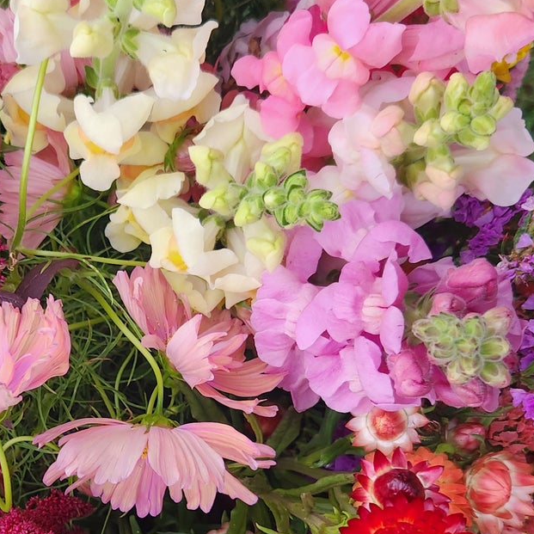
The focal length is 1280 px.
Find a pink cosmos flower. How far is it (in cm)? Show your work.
Position in the image: (151, 462)
Endpoints: (36, 443), (267, 467)
Size in pixels = √((267 − 36)² + (467 − 443)²) = 232 px
Real size ≈ 8.3 cm
Distance = focal length × real size / size in pixels = 1280 × 8.3 / 232 = 45.8 cm
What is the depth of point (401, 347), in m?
0.440
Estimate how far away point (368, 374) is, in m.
0.436
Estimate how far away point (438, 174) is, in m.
0.406
